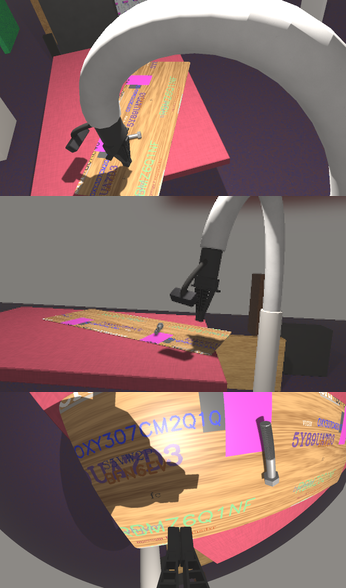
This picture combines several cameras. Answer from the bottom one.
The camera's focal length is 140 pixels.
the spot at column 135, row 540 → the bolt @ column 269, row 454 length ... 207 mm
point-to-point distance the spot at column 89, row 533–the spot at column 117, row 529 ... 446 mm
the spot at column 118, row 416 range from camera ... 92 mm
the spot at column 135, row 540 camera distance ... 193 mm
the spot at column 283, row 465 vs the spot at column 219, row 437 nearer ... the spot at column 219, row 437
